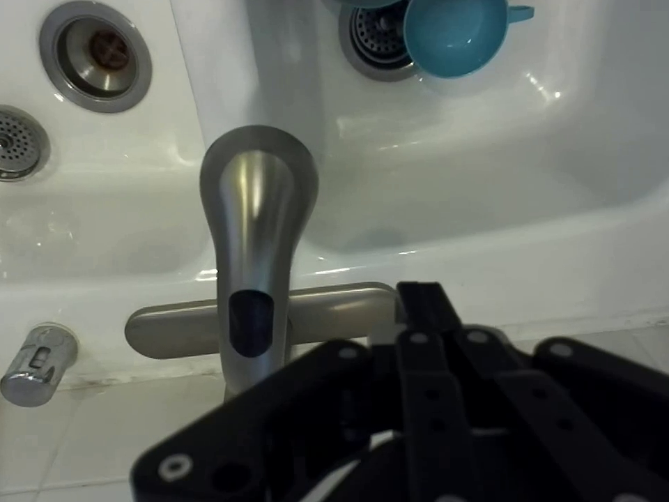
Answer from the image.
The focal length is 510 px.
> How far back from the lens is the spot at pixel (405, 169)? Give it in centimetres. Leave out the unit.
60.2
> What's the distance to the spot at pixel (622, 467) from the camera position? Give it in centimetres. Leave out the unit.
7.6
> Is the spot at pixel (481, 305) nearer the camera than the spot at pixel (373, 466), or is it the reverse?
spot at pixel (373, 466)
